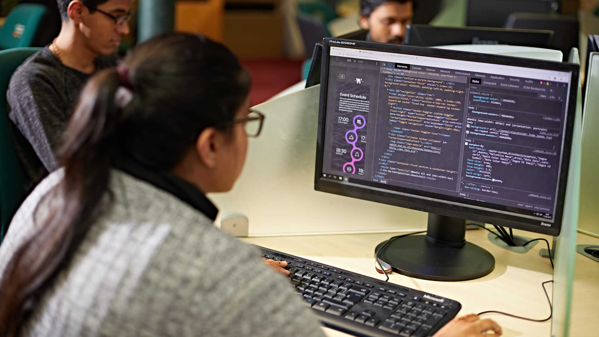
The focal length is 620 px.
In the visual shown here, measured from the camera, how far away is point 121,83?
34.2 inches

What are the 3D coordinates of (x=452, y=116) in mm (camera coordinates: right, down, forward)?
(321, -109, 1294)

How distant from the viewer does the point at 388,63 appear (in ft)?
4.35

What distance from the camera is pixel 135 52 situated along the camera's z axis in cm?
90

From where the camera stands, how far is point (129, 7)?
2047 millimetres

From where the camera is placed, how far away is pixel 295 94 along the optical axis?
1.54 meters

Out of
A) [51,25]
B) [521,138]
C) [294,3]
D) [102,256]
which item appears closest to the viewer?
[102,256]

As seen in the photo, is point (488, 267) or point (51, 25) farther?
point (51, 25)

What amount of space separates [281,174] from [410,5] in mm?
1548

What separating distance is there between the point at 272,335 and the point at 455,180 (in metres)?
0.65

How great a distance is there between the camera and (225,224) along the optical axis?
5.14ft

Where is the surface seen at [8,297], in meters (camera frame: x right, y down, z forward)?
(-0.40, 0.18, 0.86)

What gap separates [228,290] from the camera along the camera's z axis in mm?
791

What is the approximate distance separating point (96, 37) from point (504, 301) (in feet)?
4.83

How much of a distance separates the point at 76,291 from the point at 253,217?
818mm

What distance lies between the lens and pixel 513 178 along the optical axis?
126 centimetres

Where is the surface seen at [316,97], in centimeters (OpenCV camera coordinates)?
(4, -18, 154)

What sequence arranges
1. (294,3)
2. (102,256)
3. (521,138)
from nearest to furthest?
(102,256)
(521,138)
(294,3)

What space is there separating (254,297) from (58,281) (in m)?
0.26

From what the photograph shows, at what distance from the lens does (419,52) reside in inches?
50.6

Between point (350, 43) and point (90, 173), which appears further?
point (350, 43)

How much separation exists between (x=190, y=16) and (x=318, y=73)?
6.07 meters
